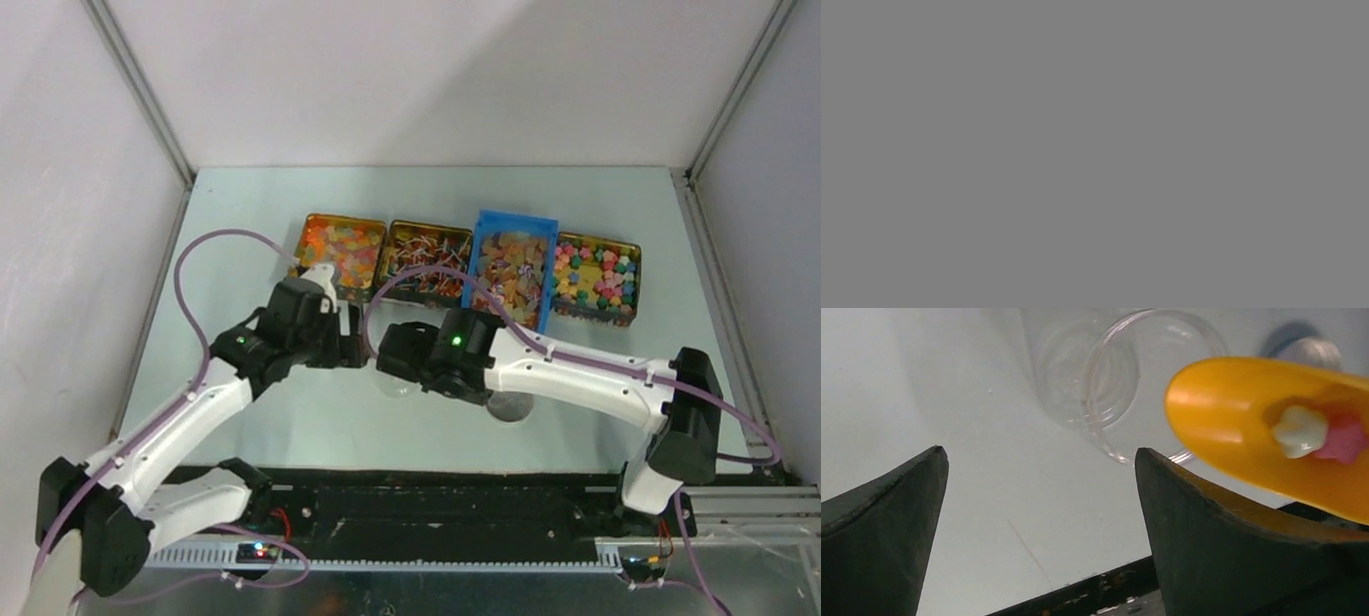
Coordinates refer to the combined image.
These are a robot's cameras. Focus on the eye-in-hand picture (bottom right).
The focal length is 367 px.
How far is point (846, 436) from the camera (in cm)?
23.7
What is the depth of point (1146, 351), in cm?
28.7
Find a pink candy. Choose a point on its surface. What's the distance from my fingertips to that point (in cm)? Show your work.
Where the fingertips would meet: at (1037, 455), depth ≈ 14.9 cm
Pink candy: at (1346, 439), depth ≈ 15.0 cm
Ahead = object depth - fingertip depth = 15.0 - 14.9 = 0.1 cm
Right of the fingertips ≈ 12.8 cm
Down from the fingertips ≈ -0.7 cm
Straight-line distance = sqrt(ahead^2 + right^2 + down^2) = sqrt(0.1^2 + 12.8^2 + (-0.7)^2) = 12.8 cm
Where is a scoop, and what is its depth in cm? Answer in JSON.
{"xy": [1234, 412], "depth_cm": 15.6}
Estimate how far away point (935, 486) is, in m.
0.134
